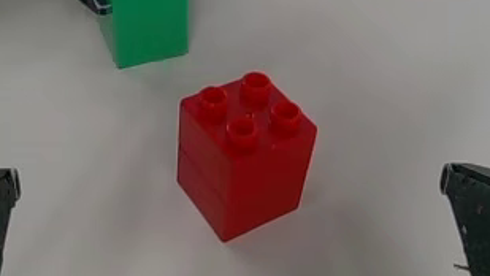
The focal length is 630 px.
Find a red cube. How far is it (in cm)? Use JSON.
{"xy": [248, 138], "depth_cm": 17.8}
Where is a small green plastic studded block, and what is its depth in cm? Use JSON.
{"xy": [145, 27], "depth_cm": 25.3}
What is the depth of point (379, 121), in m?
0.251
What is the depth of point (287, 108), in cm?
19.1
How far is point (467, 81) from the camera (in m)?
0.273
